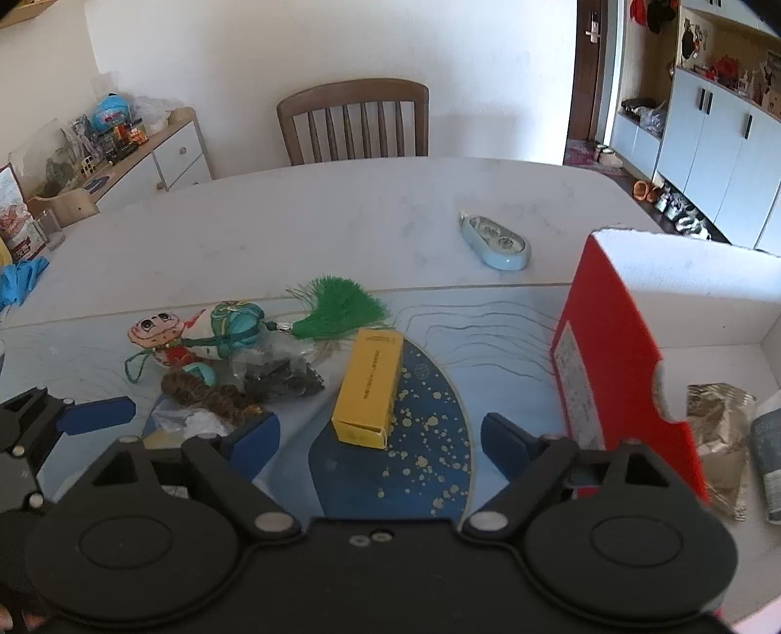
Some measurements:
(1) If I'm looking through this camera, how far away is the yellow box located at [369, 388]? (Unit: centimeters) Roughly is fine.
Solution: 22 cm
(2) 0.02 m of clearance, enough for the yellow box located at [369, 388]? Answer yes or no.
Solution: No
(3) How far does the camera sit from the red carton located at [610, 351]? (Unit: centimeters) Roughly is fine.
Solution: 16 cm
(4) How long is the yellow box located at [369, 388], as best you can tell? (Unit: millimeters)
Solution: 77 mm
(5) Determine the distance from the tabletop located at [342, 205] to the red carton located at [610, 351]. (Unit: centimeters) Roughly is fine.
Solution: 35 cm
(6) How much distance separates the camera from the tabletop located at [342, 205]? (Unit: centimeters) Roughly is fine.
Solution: 42 cm
